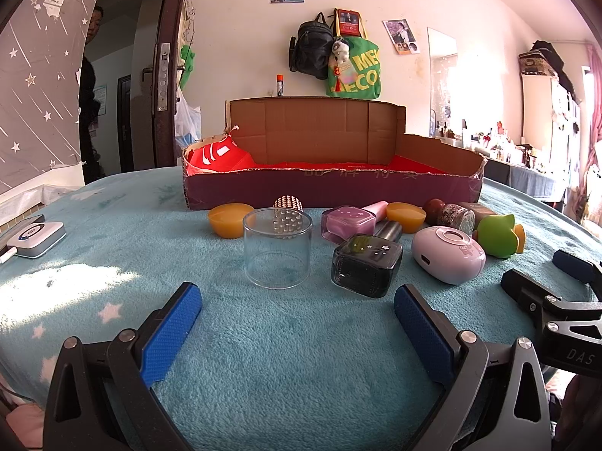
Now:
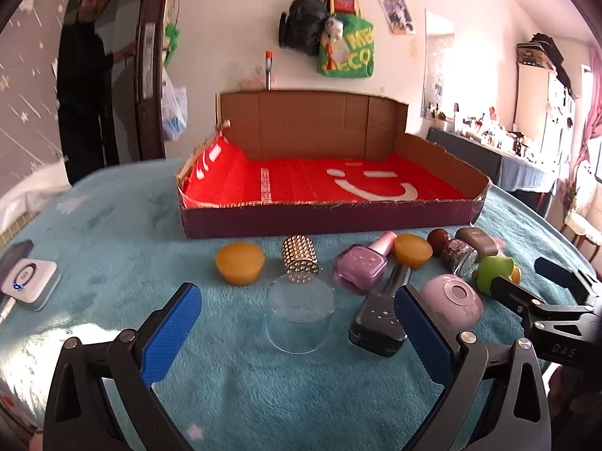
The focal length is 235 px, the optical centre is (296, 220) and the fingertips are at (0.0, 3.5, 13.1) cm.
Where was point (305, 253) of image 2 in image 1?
[292, 207]
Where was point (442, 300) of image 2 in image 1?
[434, 242]
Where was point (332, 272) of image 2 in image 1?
[321, 232]
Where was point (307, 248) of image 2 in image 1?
[295, 204]
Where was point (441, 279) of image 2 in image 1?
[433, 227]
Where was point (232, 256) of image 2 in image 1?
[224, 210]
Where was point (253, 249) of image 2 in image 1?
[244, 207]
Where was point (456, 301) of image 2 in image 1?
[450, 241]
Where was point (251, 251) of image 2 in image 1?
[242, 208]
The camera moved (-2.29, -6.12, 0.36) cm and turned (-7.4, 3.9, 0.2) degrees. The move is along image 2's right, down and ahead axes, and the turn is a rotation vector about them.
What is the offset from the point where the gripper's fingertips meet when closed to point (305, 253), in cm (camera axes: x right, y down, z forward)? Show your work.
In image 1: (292, 207)
Lens distortion: small
Corrected for the turn = (292, 207) rotated by (7.4, -3.9, -0.2) degrees = (276, 176)
Shift in y = 176 − 253 = -77 px
Pixels from centre = 176 − 220 = -44 px
Depth = (focal length × move down − pixels from centre × move ahead) ÷ shift = (235 × (-6.12) − (-44) × 0.36) ÷ (-77) = (-1438.2 − (-15.84)) ÷ (-77) = -1422.36 ÷ (-77) = 18.5 cm
Right of the camera = (x − centre x) × depth ÷ focal length = (305 − 296) × 18.5 ÷ 235 = 0.7 cm
Down from the camera = (y − centre y) × depth ÷ focal length = (253 − 220) × 18.5 ÷ 235 = 2.6 cm
Offset = (right, down, depth) − fingertips = (0.7, 2.6, 18.5) − (0.0, 3.5, 13.1) = (0.7, -0.9, 5.4) cm
Would closing now pinch that exact spot? no
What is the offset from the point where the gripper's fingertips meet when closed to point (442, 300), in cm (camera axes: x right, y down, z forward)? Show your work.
In image 1: (434, 242)
Lens distortion: too large to triangulate
Depth by eye ≈ 13.7 cm
Right of the camera ≈ 10.4 cm
Down from the camera ≈ 5.7 cm
Offset = (right, down, depth) − fingertips = (10.4, 5.7, 13.7) − (0.0, 3.5, 13.1) = (10.4, 2.2, 0.6) cm
Would closing now pinch that exact spot? no
